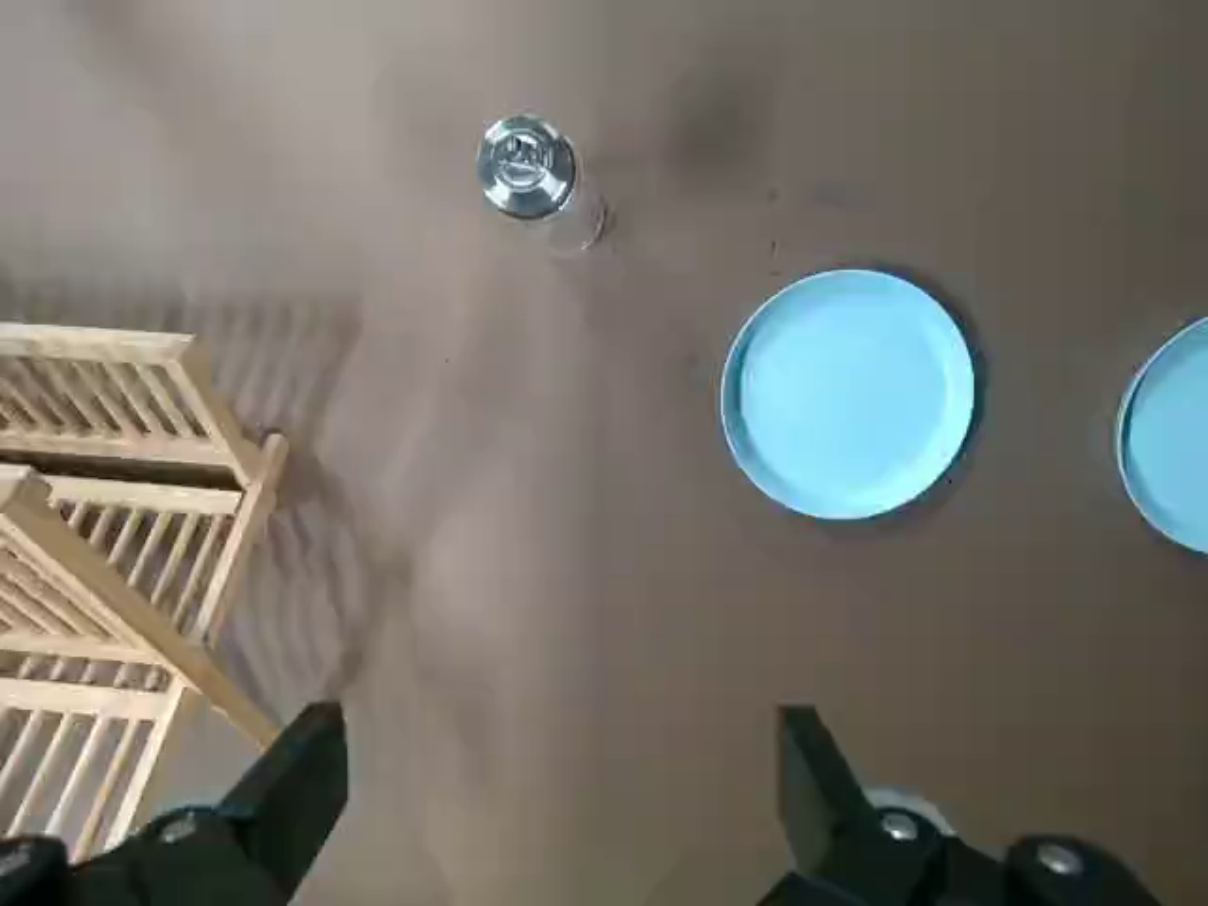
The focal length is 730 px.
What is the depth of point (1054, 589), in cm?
57.0
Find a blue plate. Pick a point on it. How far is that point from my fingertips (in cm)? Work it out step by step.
Where the fingertips would meet: pixel (566, 712), depth ≈ 15.6 cm
Blue plate: pixel (850, 372), depth ≈ 55.6 cm
Forward = object depth - fingertip depth = 55.6 - 15.6 = 40.0 cm
Right of the fingertips ≈ 19.4 cm
Down from the fingertips ≈ -11.8 cm
Distance = √(forward² + right² + down²) = √(40.0² + 19.4² + (-11.8)²) = 46.0 cm
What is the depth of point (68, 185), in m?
0.569
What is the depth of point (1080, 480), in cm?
55.7
